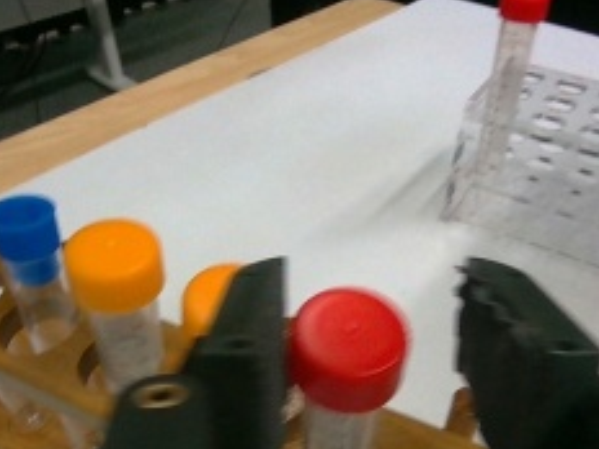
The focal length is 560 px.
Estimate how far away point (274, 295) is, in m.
0.093
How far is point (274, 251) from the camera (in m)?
0.313
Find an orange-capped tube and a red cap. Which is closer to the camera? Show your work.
Orange-capped tube: at (112, 251), depth ~ 12.2 cm
Red cap: at (347, 341), depth ~ 9.2 cm
Depths: 9.2 < 12.2
Closer: red cap
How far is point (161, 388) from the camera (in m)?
0.072
